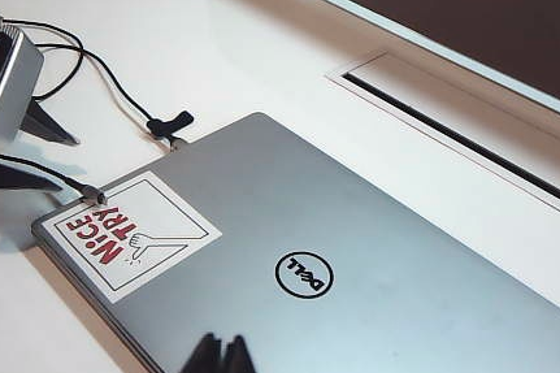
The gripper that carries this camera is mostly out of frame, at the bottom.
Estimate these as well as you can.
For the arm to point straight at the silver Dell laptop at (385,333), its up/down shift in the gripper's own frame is 225 mm down.
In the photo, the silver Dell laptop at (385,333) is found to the right of the gripper.
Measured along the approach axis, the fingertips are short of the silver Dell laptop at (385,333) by 193 mm.
